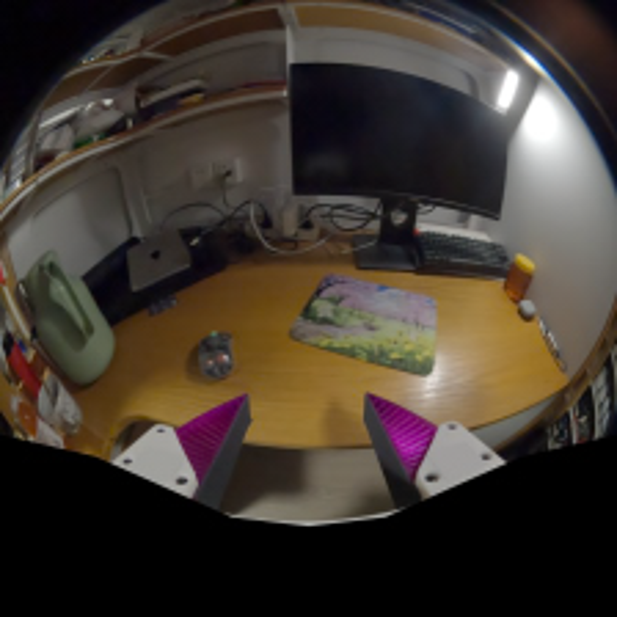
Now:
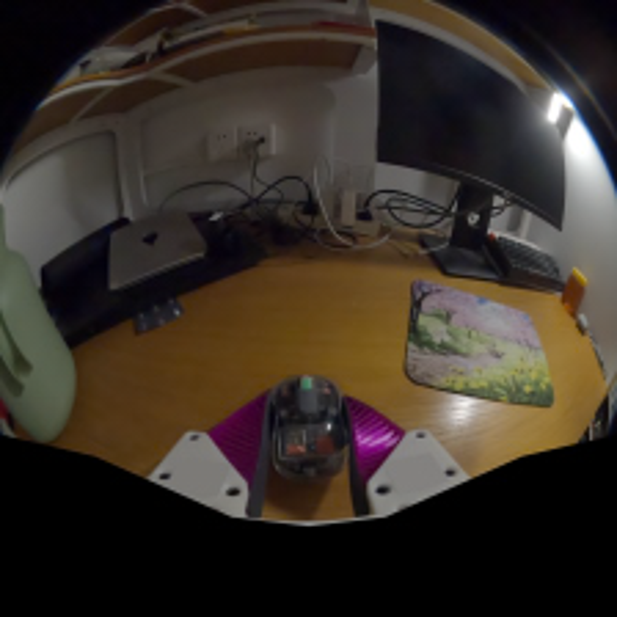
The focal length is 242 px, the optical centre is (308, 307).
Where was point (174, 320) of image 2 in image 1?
[173, 307]
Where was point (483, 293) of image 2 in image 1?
[388, 282]
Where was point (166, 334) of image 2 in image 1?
[167, 315]
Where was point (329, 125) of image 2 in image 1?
[278, 154]
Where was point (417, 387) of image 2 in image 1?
[292, 341]
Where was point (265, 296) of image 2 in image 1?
[224, 290]
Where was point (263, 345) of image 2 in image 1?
[216, 318]
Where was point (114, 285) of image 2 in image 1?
[134, 288]
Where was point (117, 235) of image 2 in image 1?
[131, 252]
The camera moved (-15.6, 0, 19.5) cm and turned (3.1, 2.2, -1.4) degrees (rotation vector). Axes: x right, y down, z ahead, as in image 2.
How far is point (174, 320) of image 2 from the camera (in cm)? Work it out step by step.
In image 1: (173, 307)
Lens distortion: too large to triangulate
Estimated depth ≈ 28.6 cm
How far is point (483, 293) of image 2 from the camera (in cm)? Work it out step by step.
In image 1: (388, 282)
Lens distortion: too large to triangulate
Estimated depth ≈ 36.2 cm
